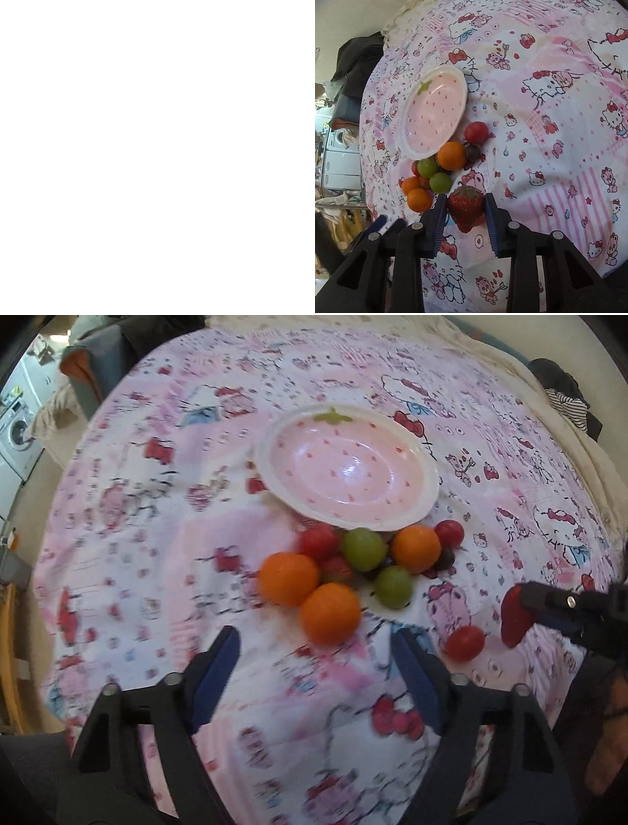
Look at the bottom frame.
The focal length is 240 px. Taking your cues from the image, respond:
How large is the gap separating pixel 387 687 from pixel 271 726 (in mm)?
80

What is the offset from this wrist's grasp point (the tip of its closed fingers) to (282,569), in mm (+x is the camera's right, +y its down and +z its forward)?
(-22, -33, 29)

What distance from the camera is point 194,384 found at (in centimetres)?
27.3

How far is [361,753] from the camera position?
0.405ft

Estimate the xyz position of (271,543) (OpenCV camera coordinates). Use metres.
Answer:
(-0.038, -0.020, 0.198)

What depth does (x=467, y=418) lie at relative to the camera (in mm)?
307

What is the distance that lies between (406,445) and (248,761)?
0.344 m

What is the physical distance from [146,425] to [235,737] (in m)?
0.346

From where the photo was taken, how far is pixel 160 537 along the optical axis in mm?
175

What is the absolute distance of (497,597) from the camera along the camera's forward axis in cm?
18.2

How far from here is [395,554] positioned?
19.3 cm

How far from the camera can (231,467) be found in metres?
0.224

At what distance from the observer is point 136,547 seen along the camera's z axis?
0.542 ft

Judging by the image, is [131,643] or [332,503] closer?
[131,643]

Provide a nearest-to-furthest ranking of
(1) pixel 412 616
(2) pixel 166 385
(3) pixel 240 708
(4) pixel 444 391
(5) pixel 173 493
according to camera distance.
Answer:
(3) pixel 240 708 → (1) pixel 412 616 → (5) pixel 173 493 → (2) pixel 166 385 → (4) pixel 444 391

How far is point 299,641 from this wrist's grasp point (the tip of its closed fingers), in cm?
4.1

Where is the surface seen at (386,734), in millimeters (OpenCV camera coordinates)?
(48, 115, 132)

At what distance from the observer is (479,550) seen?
21.5 cm

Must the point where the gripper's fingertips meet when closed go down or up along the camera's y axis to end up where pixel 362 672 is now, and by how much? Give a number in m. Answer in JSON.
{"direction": "down", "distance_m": 0.033}

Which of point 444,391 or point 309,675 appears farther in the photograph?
point 444,391

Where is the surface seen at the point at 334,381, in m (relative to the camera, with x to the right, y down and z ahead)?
(0.032, -0.313, 0.318)

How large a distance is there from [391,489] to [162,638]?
0.265 meters

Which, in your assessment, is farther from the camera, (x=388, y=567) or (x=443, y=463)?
(x=443, y=463)

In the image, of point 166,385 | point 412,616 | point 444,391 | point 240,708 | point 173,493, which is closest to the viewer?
point 240,708

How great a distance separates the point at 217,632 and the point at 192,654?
2.7 cm

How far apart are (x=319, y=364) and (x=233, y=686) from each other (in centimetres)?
51.8

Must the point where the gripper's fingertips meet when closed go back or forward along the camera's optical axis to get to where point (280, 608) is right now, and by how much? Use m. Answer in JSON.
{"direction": "forward", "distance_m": 0.049}
